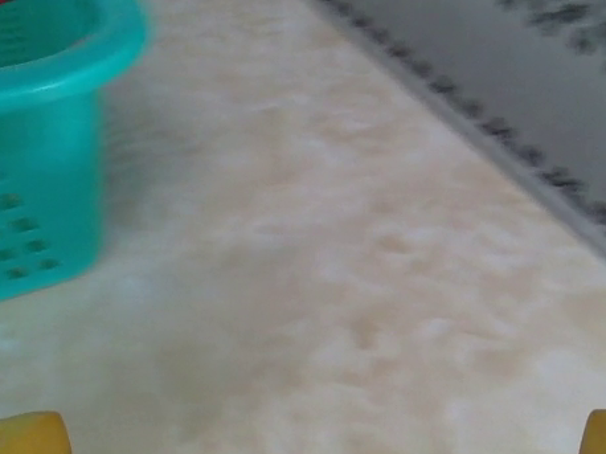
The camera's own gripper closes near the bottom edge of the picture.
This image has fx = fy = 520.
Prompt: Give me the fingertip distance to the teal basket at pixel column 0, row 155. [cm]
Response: 11.4

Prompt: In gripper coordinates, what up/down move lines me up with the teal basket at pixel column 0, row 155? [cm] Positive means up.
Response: 3.3

